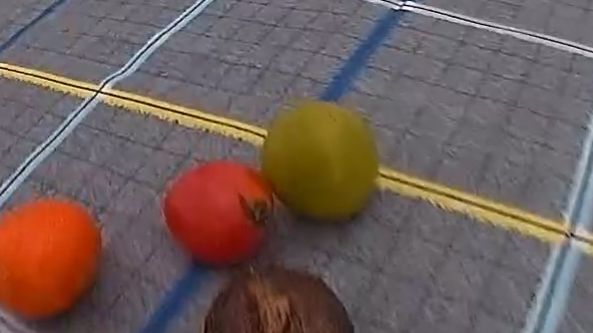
Reading this photo right to left, which comes first, the red fruit at <221, 204> or the small orange at <43, 245>? -> the red fruit
From the viewpoint of someone facing the lens, which side is the red fruit at <221, 204> on when compared to the small orange at <43, 245>, left or right? -> left
